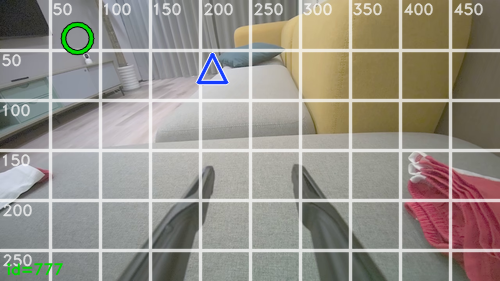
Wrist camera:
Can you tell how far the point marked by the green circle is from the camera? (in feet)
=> About 8.1 feet
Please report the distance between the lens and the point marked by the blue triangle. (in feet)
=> About 11.9 feet
